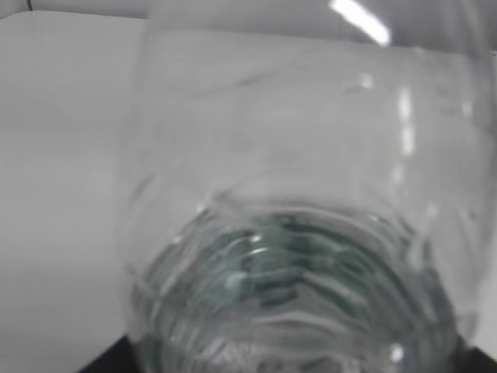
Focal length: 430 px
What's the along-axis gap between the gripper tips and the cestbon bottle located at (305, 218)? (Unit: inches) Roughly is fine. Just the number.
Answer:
4
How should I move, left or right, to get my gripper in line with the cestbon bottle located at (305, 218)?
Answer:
right
